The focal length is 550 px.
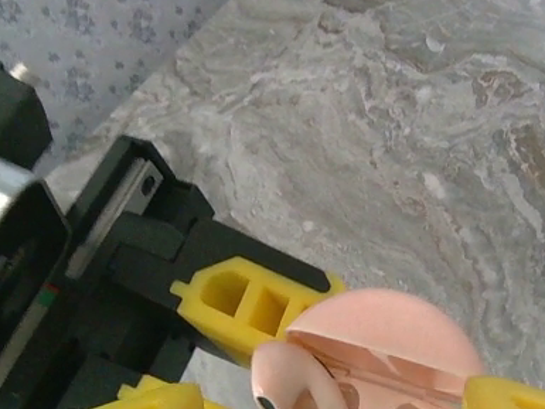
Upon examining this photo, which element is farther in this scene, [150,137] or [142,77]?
[142,77]

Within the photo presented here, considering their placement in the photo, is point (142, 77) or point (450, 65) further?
point (142, 77)

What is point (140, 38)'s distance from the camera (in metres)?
0.755

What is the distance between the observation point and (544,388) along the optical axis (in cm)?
33.3

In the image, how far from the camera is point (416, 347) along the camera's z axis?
0.111m

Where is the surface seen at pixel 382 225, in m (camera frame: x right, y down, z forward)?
(0.092, 0.017, 0.452)

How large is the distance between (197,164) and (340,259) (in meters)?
0.211

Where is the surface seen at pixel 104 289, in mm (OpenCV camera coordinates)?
(-49, 25, 167)

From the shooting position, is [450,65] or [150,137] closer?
[450,65]

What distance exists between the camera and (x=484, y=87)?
490 mm

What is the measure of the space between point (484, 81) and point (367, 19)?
7.07 inches

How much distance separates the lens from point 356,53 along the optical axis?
589 mm

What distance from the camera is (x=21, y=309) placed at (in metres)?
0.158

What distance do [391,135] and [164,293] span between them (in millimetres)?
379

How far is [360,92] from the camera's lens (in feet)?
1.810

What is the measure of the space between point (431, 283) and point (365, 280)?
52mm

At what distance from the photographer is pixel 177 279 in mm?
164

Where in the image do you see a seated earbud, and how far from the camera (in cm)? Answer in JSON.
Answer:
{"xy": [285, 372], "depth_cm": 12.1}
